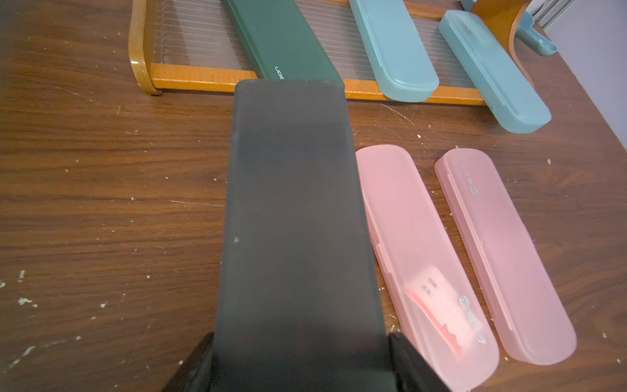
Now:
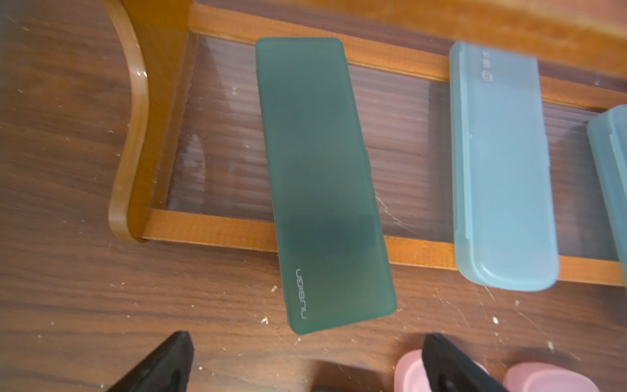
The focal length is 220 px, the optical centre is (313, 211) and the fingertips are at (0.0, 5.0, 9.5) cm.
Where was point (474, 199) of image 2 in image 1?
[379, 46]
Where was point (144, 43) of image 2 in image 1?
out of view
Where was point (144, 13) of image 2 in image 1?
out of view
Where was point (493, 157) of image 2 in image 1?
[385, 27]
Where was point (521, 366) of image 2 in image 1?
[442, 157]
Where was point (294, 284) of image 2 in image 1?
[275, 73]
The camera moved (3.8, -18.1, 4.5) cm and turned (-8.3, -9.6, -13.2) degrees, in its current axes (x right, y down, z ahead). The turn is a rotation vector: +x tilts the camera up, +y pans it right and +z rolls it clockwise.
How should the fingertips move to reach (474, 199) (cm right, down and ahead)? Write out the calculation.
Match in image 1: (379, 46)
Lens distortion: small, but non-square pixels can throw off triangulation
Depth: about 16.8 cm
Right of the camera = (x - centre x) * depth / focal length = (474 - 313) * 16.8 / 220 = 12.3 cm
Down from the camera = (y - centre y) * depth / focal length = (199 - 211) * 16.8 / 220 = -0.9 cm
Offset = (right, down, depth) - fingertips = (12.3, -0.9, 16.8) - (0.0, 5.0, 9.5) = (12.3, -5.9, 7.3) cm
If I closed now, would that point be between the fingertips? no
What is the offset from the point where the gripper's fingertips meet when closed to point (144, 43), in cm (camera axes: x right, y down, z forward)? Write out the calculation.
Match in image 1: out of view, so can't triangulate
Depth: about 13.8 cm
Right of the camera: about -10.6 cm
Down from the camera: about -9.9 cm
Offset = (right, down, depth) - fingertips = (-10.6, -9.9, 13.8) - (0.0, 5.0, 9.5) = (-10.6, -14.9, 4.3) cm
If I closed now, would that point be between the fingertips? no
